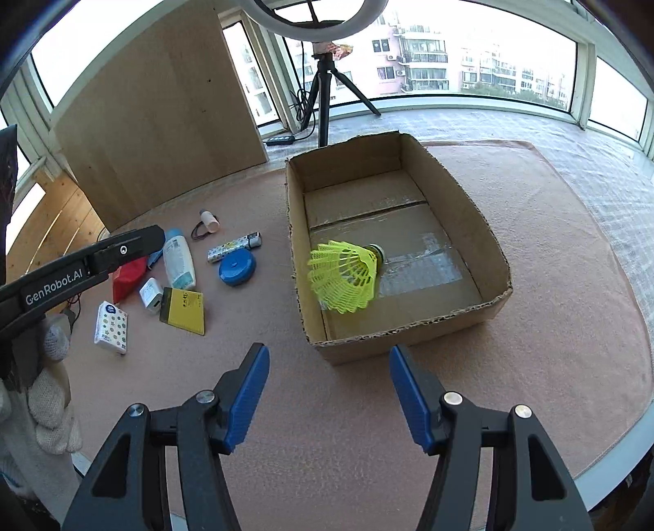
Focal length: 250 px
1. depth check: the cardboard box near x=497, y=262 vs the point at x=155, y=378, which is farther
the point at x=155, y=378
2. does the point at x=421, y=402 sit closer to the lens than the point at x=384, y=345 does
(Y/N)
Y
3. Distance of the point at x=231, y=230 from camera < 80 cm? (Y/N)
Y
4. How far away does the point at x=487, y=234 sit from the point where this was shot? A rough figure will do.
around 18 cm
